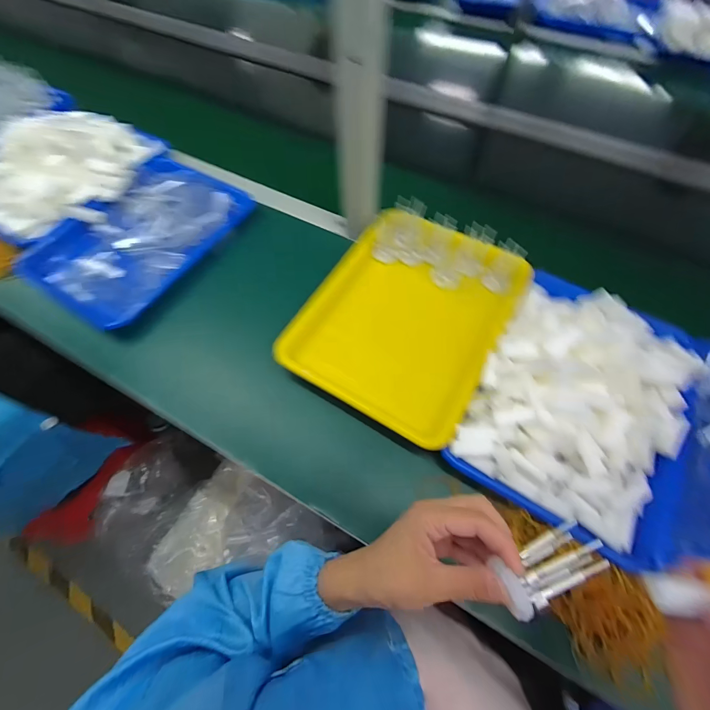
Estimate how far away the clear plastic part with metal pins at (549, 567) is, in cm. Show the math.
Edges: (505, 593), (603, 544)
Actual span ~ 7.7 cm
Span in the image = sqrt((603 - 505)**2 + (593 - 544)**2) = 110 px
Focal length ~ 340 px
Depth = focal length * actual span / span in the image = 340 * 7.7 / 110 = 23.8 cm
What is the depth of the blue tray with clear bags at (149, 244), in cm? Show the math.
Edges: (61, 305), (203, 173)
Actual span ~ 33.4 cm
Span in the image = sqrt((203 - 61)**2 + (305 - 173)**2) = 194 px
Depth = focal length * actual span / span in the image = 340 * 33.4 / 194 = 58.5 cm
